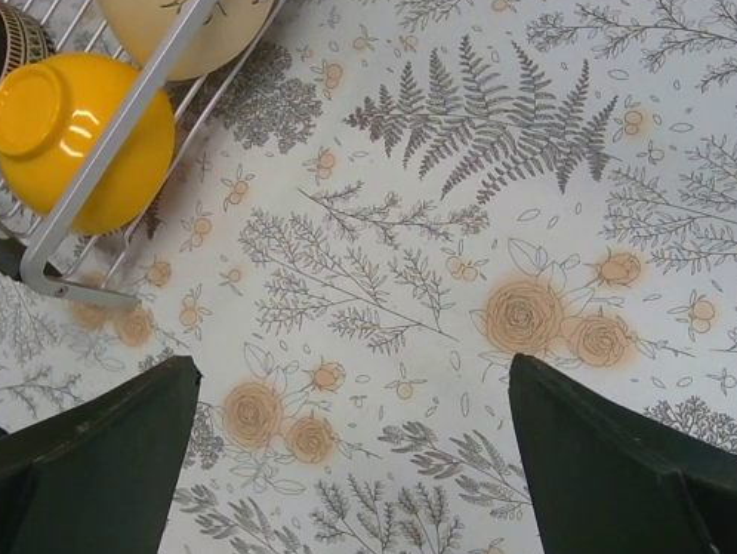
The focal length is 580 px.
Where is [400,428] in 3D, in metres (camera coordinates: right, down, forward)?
(0.018, 0.086, 0.326)

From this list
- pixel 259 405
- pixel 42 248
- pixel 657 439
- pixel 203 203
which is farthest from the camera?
pixel 203 203

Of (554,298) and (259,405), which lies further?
(259,405)

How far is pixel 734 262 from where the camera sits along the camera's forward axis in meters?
0.294

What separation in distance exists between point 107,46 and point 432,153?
269 millimetres

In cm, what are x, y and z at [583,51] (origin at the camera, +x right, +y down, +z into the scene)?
(12.2, -12.7, 33.3)

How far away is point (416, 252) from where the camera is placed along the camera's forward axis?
34.1cm

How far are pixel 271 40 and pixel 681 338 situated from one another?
1.017 feet

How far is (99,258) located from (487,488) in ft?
0.978

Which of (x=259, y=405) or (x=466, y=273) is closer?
(x=466, y=273)

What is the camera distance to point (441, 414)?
32.1cm

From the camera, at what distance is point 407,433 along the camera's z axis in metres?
0.325

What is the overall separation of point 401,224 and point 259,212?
94mm

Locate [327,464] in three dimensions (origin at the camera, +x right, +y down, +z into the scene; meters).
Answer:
(-0.024, 0.109, 0.335)

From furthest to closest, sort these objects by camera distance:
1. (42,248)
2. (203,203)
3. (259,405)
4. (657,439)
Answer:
1. (203,203)
2. (259,405)
3. (42,248)
4. (657,439)

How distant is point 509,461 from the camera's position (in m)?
0.307

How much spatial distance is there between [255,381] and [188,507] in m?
0.090

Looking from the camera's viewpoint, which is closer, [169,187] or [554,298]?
[554,298]

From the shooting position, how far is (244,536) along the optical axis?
34.1cm

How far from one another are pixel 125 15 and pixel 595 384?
1.050 ft

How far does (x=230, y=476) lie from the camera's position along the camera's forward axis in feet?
1.150

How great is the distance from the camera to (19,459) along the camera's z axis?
79 mm

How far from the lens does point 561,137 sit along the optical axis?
0.329 meters
